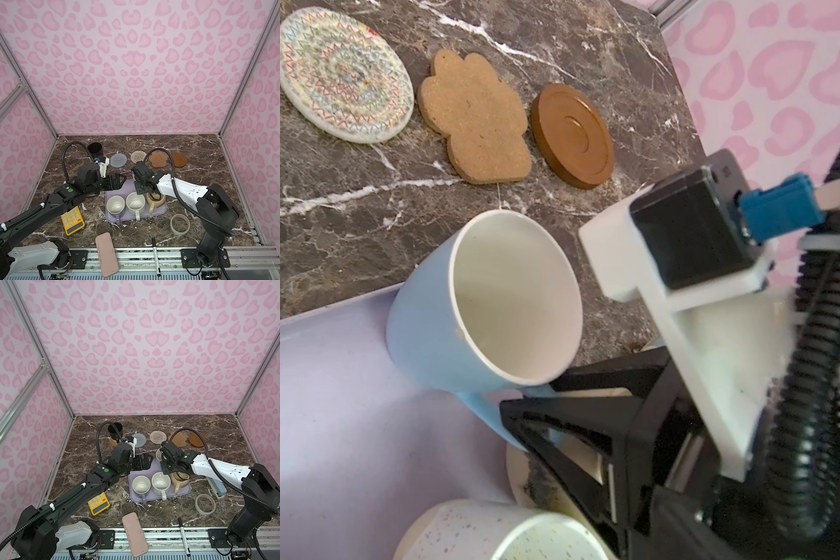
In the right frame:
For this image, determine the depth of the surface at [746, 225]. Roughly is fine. The surface at [746, 225] sits about 6 in away.
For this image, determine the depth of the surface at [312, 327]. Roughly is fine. The surface at [312, 327] sits about 9 in away.
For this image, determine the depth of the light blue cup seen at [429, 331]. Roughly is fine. The light blue cup seen at [429, 331] sits about 8 in away.
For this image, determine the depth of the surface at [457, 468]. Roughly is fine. The surface at [457, 468] sits about 11 in away.
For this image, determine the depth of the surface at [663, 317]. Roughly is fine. The surface at [663, 317] sits about 6 in away.
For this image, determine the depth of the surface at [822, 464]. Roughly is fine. The surface at [822, 464] sits about 6 in away.
